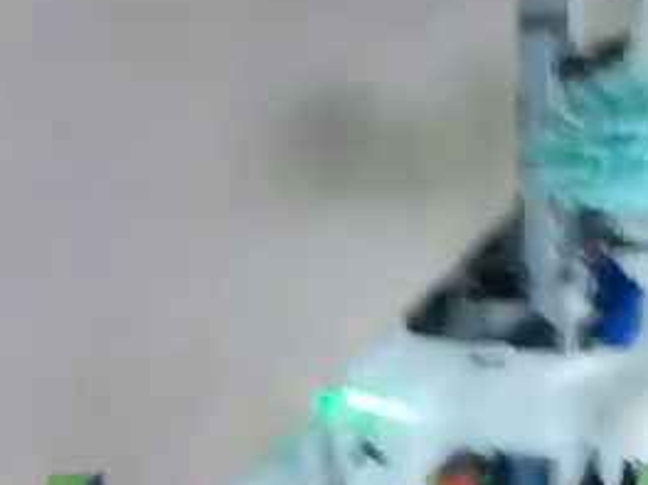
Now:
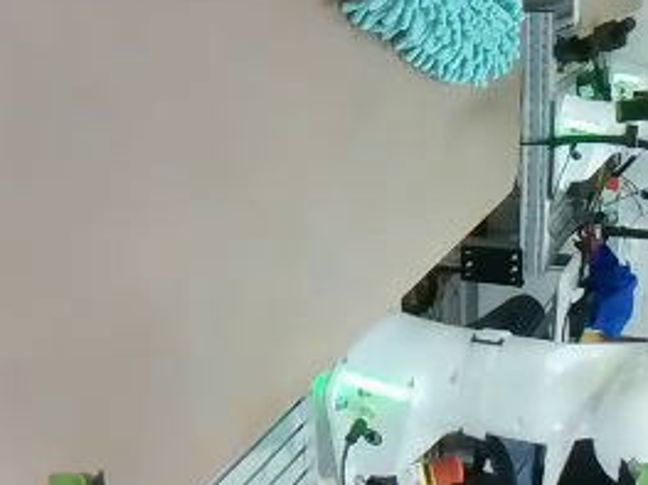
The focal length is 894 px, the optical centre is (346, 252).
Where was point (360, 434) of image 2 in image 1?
[367, 455]
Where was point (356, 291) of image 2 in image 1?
[355, 305]
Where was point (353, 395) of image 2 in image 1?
[358, 416]
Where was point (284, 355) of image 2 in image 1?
[278, 376]
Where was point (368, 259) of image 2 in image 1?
[361, 280]
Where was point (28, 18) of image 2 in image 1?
[12, 54]
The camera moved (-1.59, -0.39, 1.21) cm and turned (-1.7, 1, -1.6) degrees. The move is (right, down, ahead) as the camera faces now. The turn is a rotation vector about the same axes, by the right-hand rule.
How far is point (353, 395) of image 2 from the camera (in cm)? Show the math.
Match in image 1: (358, 416)
Lens distortion: small
Corrected for the turn = (358, 416) rotated by (1.7, -1, 1.6) degrees = (338, 389)
Disparity in x = 338 - 353 = -15 px
Pixels from centre = 338 - 346 = -8 px
Depth = (focal length * move right - pixels from centre * move ahead) / disparity = (894 * (-1.59) - (-8) * 1.21) / (-15) = (-1421.46 - (-9.68)) / (-15) = -1411.78 / (-15) = 94.1 cm
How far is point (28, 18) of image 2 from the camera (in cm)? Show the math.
Match in image 1: (12, 54)
Lens distortion: too large to triangulate
Depth ≈ 32.0 cm
